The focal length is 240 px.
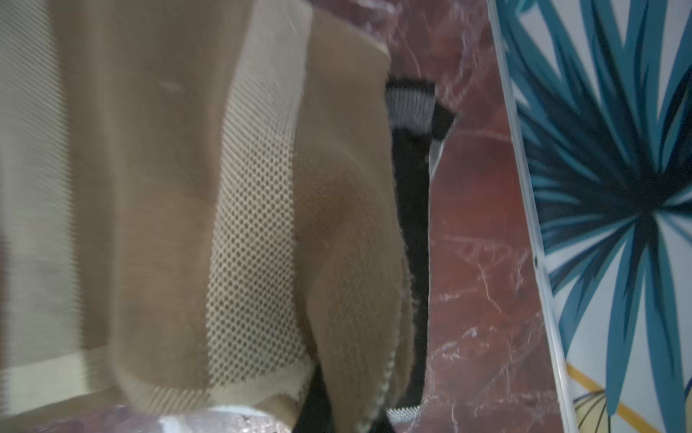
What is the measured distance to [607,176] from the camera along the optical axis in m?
0.209

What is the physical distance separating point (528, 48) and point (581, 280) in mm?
230

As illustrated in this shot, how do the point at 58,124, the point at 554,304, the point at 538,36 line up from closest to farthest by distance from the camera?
the point at 58,124
the point at 538,36
the point at 554,304

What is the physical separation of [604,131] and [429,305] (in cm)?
20.3

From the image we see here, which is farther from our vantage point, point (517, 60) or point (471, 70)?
point (517, 60)

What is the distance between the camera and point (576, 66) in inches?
8.65

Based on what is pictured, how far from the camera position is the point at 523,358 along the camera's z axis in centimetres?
21.2

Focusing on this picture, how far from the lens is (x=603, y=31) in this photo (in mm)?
198

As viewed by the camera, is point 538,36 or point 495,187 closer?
point 495,187

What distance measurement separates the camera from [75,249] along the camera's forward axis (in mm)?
120

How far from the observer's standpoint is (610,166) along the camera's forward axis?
206 millimetres

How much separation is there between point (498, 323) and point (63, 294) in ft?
0.961

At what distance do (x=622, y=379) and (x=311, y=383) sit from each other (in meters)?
0.318

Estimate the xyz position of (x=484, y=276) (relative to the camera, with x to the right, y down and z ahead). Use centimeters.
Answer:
(12.5, 5.2, 21.0)

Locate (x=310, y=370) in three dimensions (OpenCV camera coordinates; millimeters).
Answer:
(-11, 52, 87)

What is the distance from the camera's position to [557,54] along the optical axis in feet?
0.768

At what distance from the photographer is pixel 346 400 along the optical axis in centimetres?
6.5

